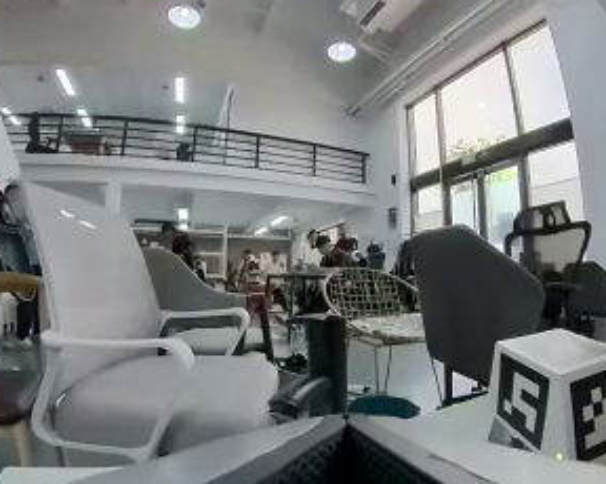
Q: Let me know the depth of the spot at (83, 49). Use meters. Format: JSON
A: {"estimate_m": 5.02}
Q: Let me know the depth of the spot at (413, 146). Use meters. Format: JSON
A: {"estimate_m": 6.02}
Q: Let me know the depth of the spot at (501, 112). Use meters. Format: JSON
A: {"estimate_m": 4.08}
